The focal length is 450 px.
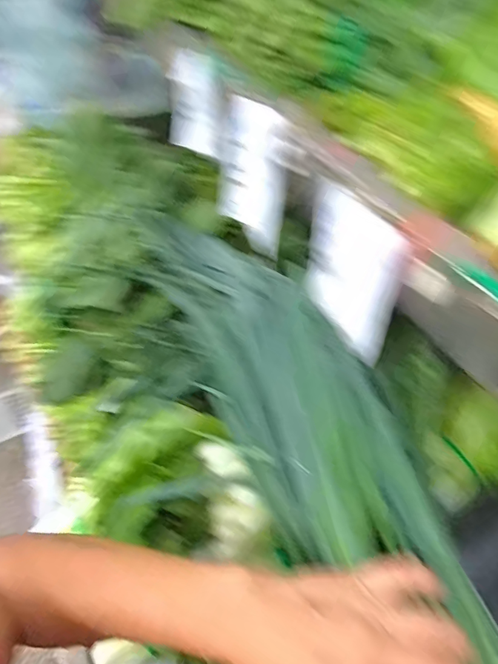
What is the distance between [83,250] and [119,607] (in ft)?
1.528

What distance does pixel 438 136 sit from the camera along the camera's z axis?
372mm

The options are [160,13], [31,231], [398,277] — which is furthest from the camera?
[31,231]

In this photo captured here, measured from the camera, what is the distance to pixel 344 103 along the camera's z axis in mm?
463

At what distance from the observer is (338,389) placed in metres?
0.406

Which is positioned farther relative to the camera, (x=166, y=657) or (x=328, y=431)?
(x=166, y=657)

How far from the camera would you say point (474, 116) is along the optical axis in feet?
1.243

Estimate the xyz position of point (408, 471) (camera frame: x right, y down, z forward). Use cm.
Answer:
(13.0, 11.4, 37.2)

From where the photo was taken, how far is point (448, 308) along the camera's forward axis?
1.118ft

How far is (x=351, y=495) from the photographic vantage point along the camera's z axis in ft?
1.149

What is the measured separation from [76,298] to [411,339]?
1.329 feet

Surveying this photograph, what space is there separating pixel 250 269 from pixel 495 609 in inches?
19.69

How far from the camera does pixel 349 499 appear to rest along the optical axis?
34.8 cm

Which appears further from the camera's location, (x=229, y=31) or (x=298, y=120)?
(x=229, y=31)

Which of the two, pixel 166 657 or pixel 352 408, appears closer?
pixel 352 408

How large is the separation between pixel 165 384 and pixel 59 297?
182 millimetres

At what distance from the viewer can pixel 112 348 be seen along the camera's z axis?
0.611 meters

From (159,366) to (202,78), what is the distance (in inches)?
16.56

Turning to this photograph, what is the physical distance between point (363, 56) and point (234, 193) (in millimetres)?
207

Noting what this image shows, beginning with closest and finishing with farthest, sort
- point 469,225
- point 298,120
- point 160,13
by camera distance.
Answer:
point 469,225, point 298,120, point 160,13

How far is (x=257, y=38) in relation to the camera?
55.6 cm

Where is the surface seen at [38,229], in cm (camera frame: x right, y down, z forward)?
(-37.0, -18.1, 79.9)

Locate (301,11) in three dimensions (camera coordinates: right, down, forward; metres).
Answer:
(0.059, -0.361, 0.512)
